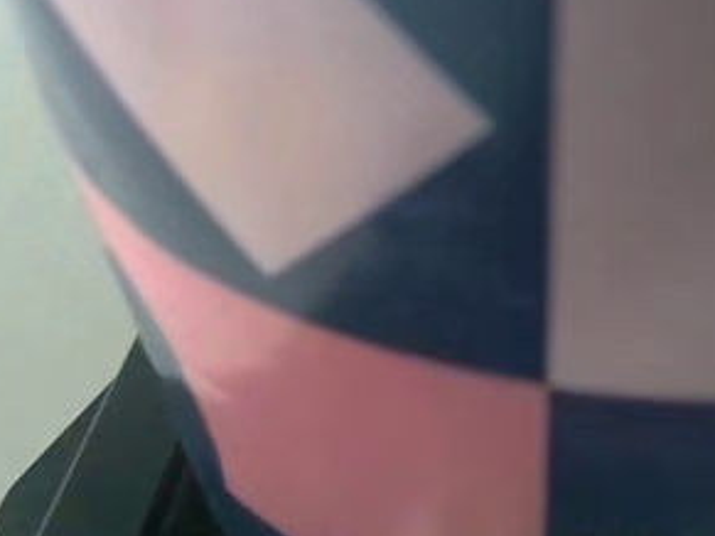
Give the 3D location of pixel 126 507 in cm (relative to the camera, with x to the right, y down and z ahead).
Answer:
(-1.4, 1.5, 6.4)

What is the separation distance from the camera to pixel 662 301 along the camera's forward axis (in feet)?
0.145

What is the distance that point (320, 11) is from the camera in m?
0.042

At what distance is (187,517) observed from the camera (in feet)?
0.212

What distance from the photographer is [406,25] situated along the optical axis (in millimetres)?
40

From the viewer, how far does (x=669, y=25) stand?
37mm

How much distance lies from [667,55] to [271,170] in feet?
0.067

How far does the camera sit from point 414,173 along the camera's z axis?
45 mm

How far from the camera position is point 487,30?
0.128 ft

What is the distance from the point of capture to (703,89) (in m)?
0.038

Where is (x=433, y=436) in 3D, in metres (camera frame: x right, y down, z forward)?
(0.004, 0.009, 0.054)

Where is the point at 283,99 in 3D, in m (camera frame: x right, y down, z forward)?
(-0.003, -0.008, 0.046)

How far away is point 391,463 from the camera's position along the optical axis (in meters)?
0.057

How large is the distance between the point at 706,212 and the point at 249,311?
0.026 m

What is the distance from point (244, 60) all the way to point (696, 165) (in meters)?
0.021
